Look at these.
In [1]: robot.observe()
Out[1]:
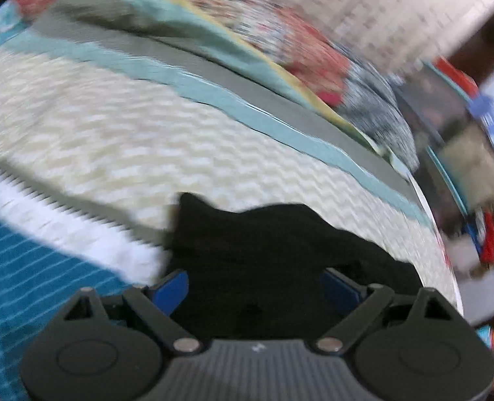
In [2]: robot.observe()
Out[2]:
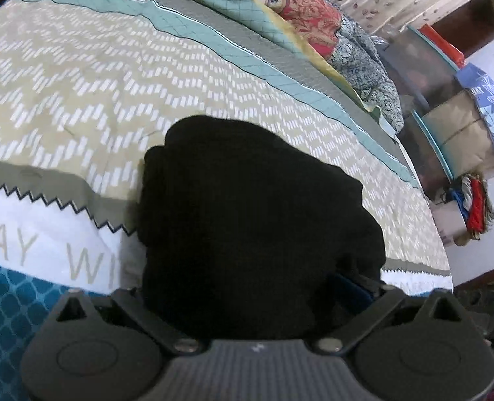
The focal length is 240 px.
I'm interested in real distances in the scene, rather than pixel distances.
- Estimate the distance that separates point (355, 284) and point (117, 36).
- 12.5 inches
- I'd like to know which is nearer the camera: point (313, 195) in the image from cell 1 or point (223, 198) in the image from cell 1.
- point (223, 198) in the image from cell 1
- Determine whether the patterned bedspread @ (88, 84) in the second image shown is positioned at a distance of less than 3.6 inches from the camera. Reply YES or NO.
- NO
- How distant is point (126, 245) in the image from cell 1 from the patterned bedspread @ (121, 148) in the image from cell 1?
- 4.8 inches
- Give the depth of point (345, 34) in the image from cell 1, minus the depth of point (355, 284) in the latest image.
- 38.2 inches
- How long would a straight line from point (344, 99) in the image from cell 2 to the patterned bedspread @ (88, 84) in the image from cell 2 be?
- 23.1 inches
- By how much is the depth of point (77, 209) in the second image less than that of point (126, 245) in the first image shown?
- 3.6 inches
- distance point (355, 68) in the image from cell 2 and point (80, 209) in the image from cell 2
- 33.8 inches
